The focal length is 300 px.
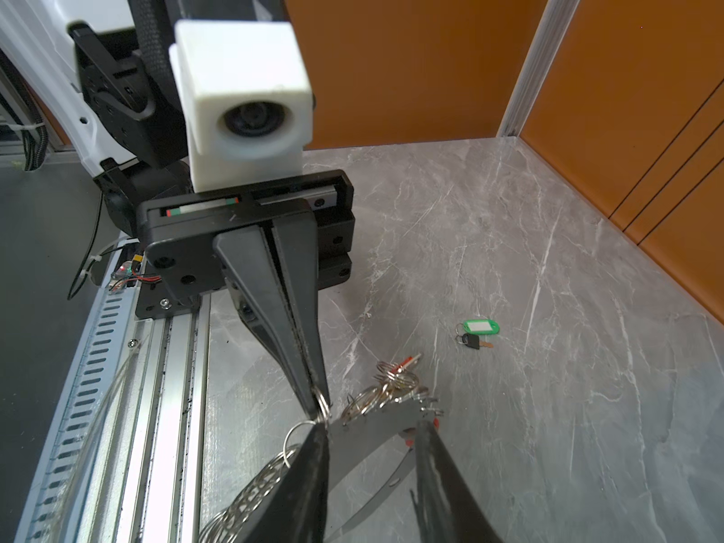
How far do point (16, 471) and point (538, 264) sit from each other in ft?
2.145

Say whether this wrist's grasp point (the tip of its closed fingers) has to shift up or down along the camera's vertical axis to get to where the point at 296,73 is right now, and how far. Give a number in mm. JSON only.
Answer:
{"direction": "up", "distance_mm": 98}

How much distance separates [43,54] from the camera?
0.263 m

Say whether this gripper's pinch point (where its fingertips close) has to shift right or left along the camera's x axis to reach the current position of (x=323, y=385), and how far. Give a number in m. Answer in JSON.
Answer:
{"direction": "left", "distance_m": 0.018}

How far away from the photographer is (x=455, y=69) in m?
0.671

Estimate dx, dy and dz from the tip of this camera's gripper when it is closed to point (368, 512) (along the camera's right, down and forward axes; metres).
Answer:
(0.004, 0.153, 0.181)

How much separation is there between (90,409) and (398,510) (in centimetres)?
31.7

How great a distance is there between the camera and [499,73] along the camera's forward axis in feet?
2.317

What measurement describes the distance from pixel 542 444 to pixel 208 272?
0.363m

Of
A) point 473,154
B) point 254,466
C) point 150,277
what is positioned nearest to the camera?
point 254,466

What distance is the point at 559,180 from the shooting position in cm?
64.8

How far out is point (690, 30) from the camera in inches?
17.51

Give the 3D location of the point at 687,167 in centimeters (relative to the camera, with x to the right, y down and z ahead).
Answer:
(53.4, -16.0, 47.5)

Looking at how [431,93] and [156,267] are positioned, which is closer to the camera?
[156,267]

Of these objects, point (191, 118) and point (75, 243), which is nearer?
point (191, 118)

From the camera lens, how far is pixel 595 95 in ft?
1.957

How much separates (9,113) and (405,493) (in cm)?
79.5

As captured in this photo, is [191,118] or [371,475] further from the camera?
[371,475]

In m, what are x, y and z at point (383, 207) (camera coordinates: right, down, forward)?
(0.039, -0.110, 0.549)

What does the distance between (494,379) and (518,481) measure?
0.097 m

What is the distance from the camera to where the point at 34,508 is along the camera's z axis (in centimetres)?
27.2

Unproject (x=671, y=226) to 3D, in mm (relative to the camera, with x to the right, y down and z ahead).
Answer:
(538, -74, 508)

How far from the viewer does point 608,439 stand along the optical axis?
0.332 metres

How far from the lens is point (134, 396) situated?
1.084 feet

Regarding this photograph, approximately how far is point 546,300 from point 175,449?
1.605 ft

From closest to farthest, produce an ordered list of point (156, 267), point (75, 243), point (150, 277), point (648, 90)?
1. point (156, 267)
2. point (150, 277)
3. point (75, 243)
4. point (648, 90)

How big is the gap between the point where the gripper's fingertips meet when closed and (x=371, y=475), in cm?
24.5
